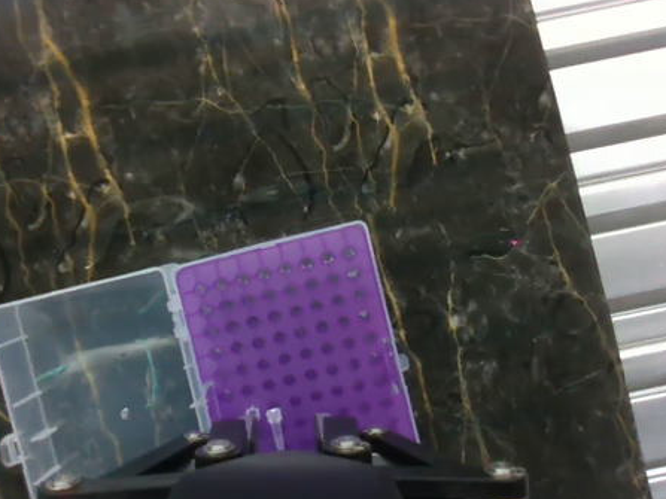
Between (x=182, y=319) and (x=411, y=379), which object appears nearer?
(x=182, y=319)

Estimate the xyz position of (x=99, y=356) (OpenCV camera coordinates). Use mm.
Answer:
(-110, 50, 312)

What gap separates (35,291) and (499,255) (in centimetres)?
21.9

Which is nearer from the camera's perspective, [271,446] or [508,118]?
[271,446]

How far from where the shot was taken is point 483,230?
0.32 metres

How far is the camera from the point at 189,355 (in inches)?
10.93

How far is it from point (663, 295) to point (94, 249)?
27.0cm

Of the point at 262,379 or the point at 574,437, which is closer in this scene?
the point at 262,379

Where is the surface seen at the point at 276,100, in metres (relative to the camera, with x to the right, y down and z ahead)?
(-0.026, -0.070, 0.312)

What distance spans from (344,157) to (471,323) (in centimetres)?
9.9

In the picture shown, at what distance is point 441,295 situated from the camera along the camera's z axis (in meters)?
0.32

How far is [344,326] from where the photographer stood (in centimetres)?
27.4

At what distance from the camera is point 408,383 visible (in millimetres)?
322

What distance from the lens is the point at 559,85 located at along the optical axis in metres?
0.32

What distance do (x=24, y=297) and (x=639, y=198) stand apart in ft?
0.96

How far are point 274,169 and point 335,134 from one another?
0.107 ft

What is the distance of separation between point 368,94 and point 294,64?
3.7cm

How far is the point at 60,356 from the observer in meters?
0.31

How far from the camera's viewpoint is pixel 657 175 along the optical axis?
32.7cm

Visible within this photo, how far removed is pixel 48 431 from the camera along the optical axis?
0.31 metres

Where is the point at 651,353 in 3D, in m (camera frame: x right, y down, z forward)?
(0.151, 0.049, 0.331)
